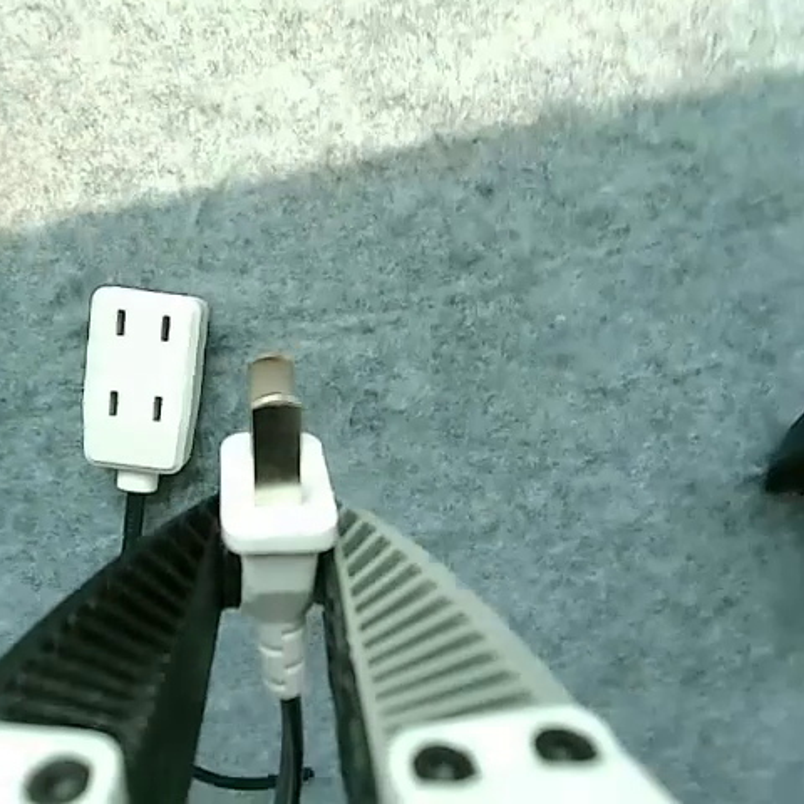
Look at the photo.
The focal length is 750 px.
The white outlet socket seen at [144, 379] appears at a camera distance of 8 inches.
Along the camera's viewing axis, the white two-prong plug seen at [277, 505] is 4 inches out.
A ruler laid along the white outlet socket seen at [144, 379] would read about 2 inches.
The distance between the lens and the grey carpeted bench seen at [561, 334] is 9 inches.
